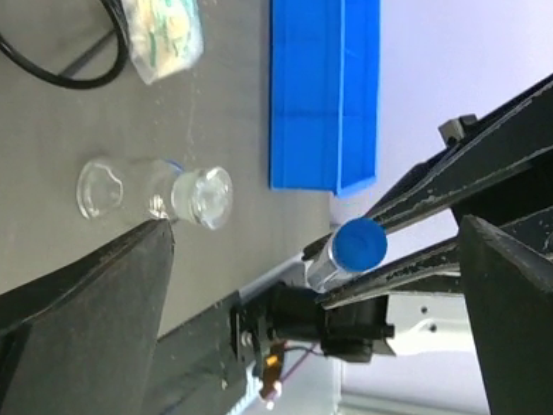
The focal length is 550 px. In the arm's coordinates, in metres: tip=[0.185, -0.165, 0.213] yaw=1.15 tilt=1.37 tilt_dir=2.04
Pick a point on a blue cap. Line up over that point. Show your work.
Blue cap: pixel (359, 242)
Going straight down, the gripper lands at: (311, 230)
Error right in the picture ≈ -0.002 m
Error up in the picture ≈ -0.003 m
Picture right, in the arm's axes = (cos(yaw), sin(yaw)) = (cos(1.15), sin(1.15)) = (0.408, 0.913)
Picture up, in the arm's axes = (-sin(yaw), cos(yaw)) = (-0.913, 0.408)
Move = error right * picture right + error up * picture up = -0.002 * (0.408, 0.913) + (-0.003) * (-0.913, 0.408) = (0.002, -0.003) m
Target = tip + move = (0.185, -0.165) + (0.002, -0.003) = (0.187, -0.168) m
Length of the move = sqrt(0.002^2 + (-0.003)^2) = 0.004 m
Lined up to begin with (within 0.02 m)? 0.004 < 0.02, so yes
